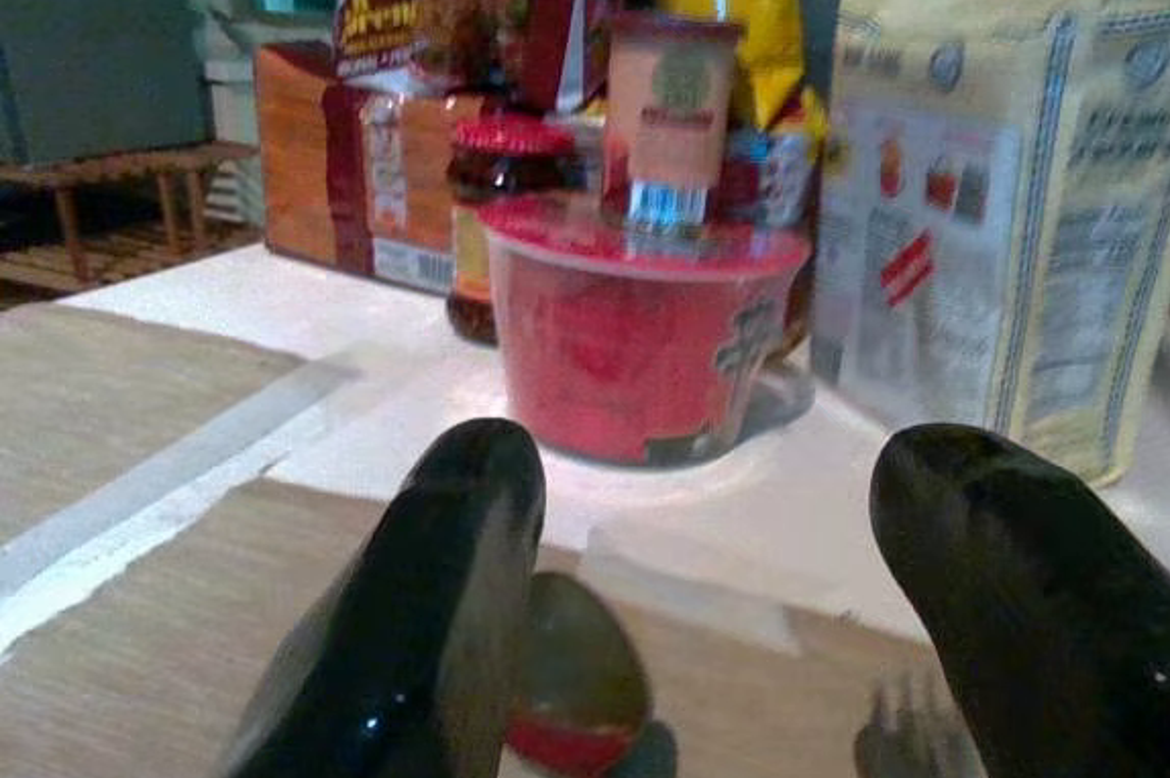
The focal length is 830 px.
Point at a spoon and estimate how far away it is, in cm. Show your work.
Location: (581, 707)
Edges: (527, 759), (649, 712)
Apparent span = √((649 - 527)² + (759 - 712)²) = 131 px
Real span ≈ 3.0 cm
Distance = focal length × real span / apparent span = 830 × 3.0 / 131 = 19.0 cm
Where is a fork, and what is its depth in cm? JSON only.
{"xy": [912, 746], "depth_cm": 20.0}
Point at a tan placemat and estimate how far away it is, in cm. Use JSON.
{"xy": [125, 695], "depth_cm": 19.3}
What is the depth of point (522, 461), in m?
0.096
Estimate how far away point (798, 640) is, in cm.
23.2
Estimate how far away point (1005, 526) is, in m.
0.076
